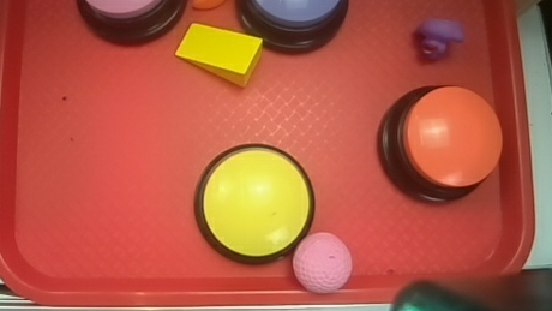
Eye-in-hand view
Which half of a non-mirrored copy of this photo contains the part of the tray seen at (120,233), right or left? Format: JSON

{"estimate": "left"}

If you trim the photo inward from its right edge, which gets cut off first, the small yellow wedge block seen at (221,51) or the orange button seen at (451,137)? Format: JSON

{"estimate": "the orange button"}

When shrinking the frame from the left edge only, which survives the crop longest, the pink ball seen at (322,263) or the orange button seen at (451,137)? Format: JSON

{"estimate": "the orange button"}

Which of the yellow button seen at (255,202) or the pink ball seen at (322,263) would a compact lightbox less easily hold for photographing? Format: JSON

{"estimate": "the yellow button"}

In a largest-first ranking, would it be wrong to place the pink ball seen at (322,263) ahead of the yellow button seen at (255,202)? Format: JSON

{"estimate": "yes"}

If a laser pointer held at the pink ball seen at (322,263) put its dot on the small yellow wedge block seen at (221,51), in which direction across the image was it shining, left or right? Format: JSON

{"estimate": "left"}

